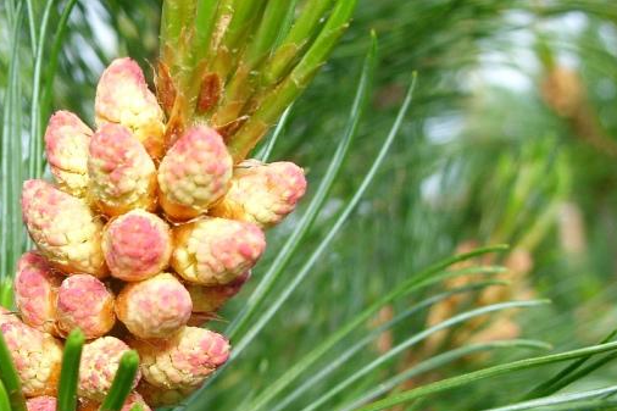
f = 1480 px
The estimated depth of the pink male cone at pixel (131, 104) from the camera is eighteen centimetres.
